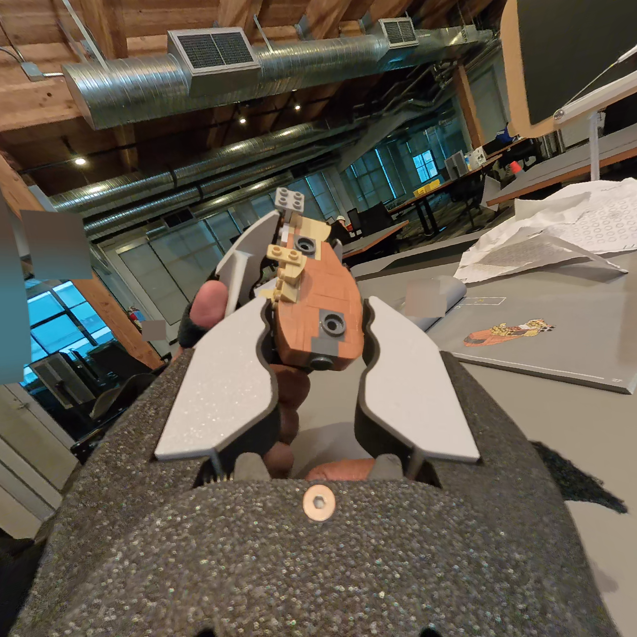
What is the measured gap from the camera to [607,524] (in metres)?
0.12

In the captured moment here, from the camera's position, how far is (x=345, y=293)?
0.441 feet

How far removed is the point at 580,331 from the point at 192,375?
0.30m

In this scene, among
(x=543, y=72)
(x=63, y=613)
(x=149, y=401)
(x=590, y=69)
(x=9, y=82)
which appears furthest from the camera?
(x=9, y=82)

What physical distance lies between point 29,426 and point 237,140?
511.6 centimetres

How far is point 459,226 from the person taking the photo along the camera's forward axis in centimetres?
446.4

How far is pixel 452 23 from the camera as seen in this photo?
14.785 ft

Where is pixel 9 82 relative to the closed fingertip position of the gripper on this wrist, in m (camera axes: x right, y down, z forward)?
(-2.523, -1.920, 2.038)

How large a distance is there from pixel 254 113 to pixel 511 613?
5.40 m

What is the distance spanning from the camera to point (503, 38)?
1.497 ft

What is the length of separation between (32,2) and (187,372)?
3.69 m

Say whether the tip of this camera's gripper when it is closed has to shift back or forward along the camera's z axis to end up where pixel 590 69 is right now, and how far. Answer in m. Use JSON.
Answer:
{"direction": "forward", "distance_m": 0.238}

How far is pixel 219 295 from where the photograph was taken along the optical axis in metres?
0.15

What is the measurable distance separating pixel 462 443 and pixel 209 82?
3.29 metres

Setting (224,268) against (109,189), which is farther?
(109,189)

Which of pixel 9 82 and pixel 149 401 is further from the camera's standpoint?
pixel 9 82

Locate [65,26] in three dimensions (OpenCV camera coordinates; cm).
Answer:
(-207.1, -239.1, 218.5)

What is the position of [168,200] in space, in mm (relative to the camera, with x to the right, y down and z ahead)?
(-2679, -2115, 4780)

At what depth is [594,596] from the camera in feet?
0.14

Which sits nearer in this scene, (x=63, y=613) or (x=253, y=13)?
(x=63, y=613)

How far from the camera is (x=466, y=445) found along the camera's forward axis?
0.209 ft

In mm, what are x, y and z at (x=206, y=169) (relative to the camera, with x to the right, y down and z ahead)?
(-1900, -2523, 4522)

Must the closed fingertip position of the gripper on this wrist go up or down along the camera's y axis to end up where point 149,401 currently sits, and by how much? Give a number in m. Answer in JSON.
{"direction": "down", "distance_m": 0.032}

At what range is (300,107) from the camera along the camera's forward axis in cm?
473.5

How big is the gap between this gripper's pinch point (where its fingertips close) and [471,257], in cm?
41.1

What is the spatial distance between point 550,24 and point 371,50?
416.2cm

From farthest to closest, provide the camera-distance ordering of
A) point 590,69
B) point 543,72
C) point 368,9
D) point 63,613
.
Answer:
1. point 368,9
2. point 543,72
3. point 590,69
4. point 63,613
